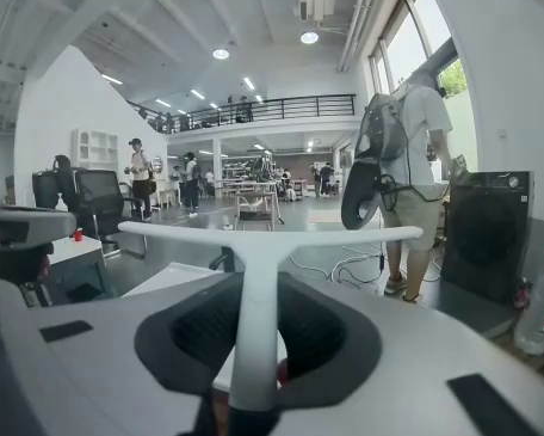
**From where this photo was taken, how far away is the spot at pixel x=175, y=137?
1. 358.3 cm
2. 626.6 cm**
2

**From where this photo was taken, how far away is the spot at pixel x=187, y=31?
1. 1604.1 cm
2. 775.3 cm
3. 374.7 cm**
3

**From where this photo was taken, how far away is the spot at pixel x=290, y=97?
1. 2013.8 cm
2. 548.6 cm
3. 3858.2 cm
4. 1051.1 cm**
2

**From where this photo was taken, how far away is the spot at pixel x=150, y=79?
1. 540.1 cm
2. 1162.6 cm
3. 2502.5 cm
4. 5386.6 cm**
1

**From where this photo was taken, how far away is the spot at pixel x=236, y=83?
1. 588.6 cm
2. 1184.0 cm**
1

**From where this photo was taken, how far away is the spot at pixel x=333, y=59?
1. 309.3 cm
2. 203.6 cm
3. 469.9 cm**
3

